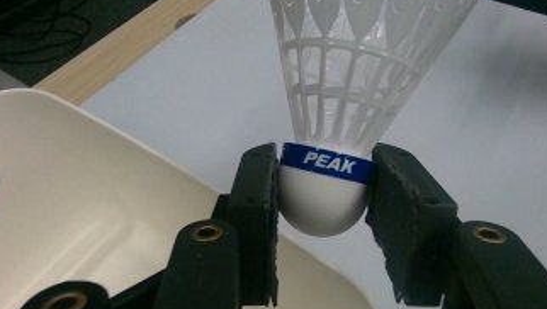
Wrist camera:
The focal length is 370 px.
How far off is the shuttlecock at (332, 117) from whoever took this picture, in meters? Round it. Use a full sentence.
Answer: The shuttlecock at (332, 117) has a depth from the camera of 0.09m.
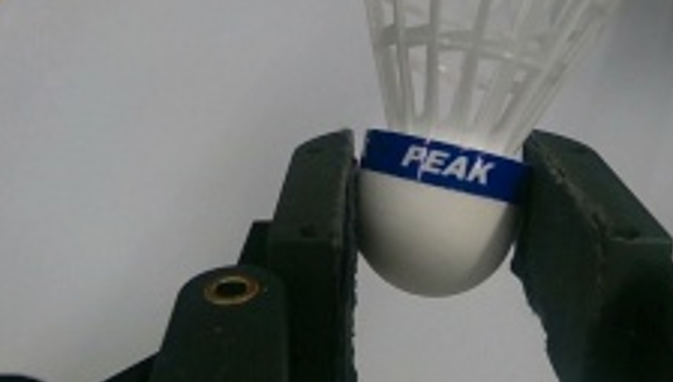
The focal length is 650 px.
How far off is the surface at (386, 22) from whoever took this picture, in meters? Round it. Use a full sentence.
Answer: The surface at (386, 22) has a depth from the camera of 0.09m.
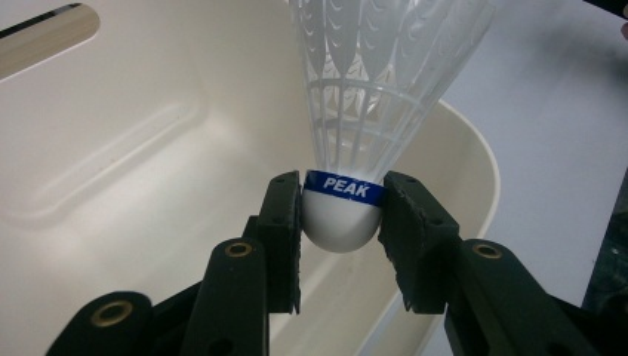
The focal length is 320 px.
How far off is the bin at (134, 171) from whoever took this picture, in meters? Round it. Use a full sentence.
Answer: The bin at (134, 171) has a depth from the camera of 0.26m.
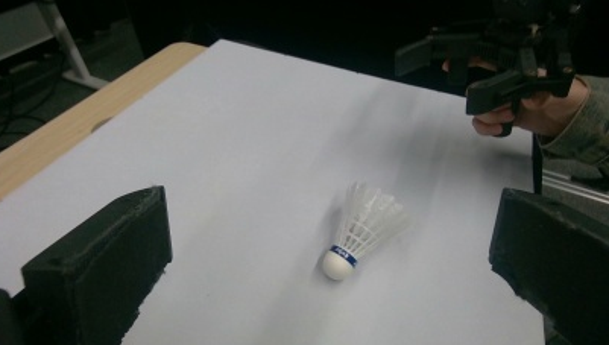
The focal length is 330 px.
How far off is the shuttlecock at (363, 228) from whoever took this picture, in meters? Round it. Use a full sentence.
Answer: The shuttlecock at (363, 228) has a depth from the camera of 0.29m.
